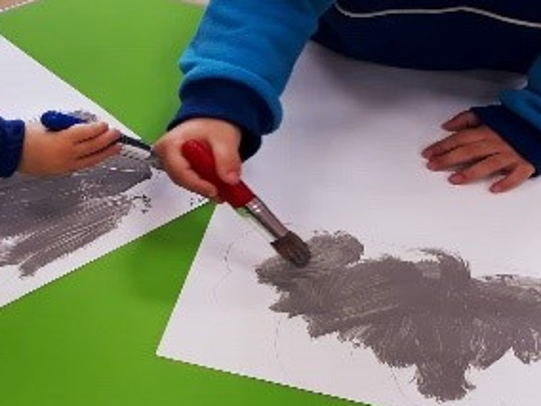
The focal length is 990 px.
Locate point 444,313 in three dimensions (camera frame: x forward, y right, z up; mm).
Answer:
(635, 108, -70)

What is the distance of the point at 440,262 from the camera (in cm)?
67

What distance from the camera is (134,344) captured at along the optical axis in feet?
1.91

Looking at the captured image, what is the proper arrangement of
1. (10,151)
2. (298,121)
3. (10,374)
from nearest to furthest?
1. (10,374)
2. (10,151)
3. (298,121)

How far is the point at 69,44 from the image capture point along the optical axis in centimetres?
82

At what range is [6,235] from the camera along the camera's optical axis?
25.3 inches

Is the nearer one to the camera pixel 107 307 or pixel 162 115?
pixel 107 307

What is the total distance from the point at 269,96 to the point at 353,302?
0.17 metres

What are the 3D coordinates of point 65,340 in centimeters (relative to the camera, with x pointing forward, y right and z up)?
(58, -12, -8)

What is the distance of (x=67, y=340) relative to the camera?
0.58 meters

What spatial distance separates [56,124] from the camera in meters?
0.68

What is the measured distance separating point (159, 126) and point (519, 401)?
33 cm

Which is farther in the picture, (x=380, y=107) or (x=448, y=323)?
(x=380, y=107)

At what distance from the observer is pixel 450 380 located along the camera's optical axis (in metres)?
0.59

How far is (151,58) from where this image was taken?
0.81m

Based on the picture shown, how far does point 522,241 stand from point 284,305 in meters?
0.18

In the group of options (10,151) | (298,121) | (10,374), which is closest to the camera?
(10,374)

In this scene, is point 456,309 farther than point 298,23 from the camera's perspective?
No

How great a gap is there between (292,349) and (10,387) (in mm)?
169

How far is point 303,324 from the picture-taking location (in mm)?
615

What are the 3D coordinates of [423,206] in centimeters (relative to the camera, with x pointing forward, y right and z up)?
(72, 11, 0)

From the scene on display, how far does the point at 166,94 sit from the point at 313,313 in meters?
0.25

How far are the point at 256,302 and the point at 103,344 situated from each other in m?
0.10
